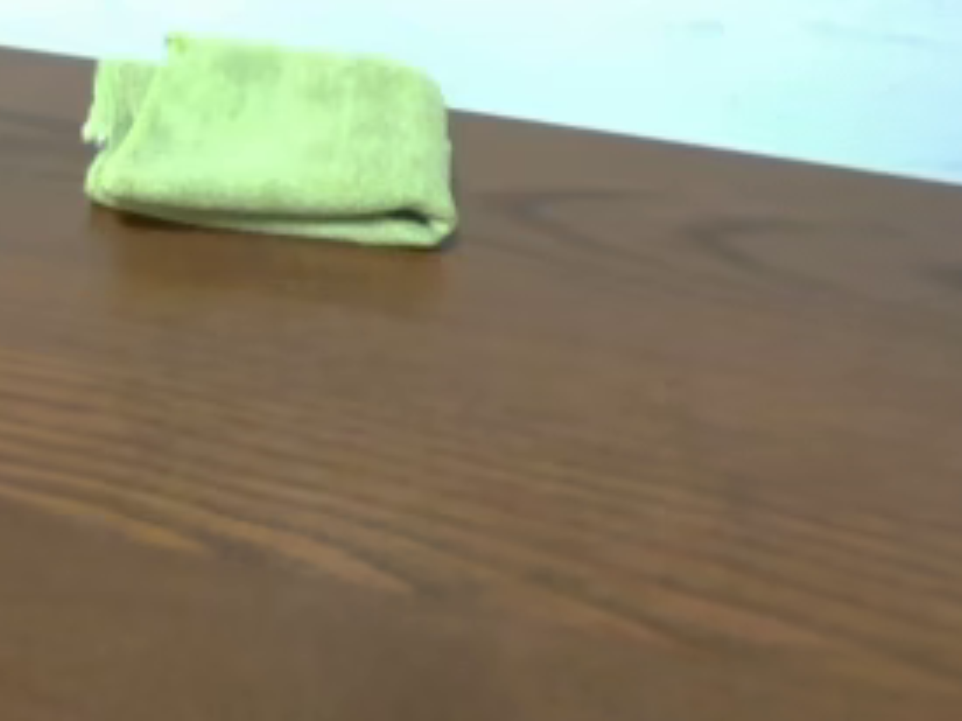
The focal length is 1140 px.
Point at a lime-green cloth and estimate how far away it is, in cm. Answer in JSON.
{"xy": [264, 138], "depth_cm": 47.3}
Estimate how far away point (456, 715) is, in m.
0.292
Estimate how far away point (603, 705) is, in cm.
29.8
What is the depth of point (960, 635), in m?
0.325
